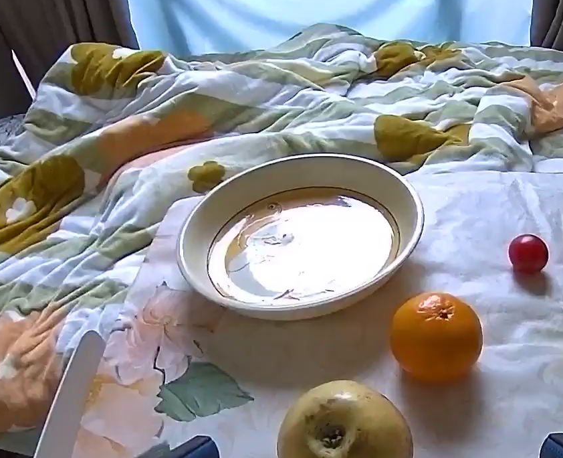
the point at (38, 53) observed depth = 1487 mm
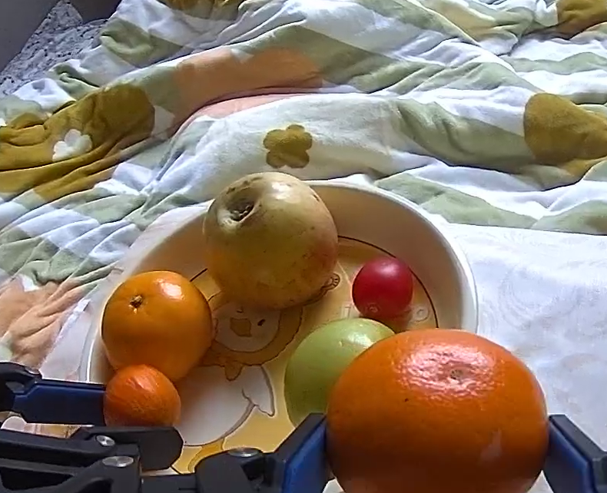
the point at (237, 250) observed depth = 275 mm
